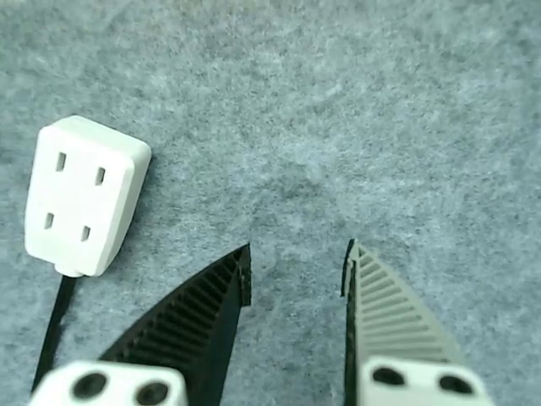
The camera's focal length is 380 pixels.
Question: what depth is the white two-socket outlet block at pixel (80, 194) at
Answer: 12.2 cm

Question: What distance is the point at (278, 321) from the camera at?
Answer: 16.3 cm

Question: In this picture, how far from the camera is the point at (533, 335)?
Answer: 16.6 cm

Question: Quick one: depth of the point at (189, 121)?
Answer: 13.5 cm

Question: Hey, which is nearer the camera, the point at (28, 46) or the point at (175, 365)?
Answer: the point at (175, 365)

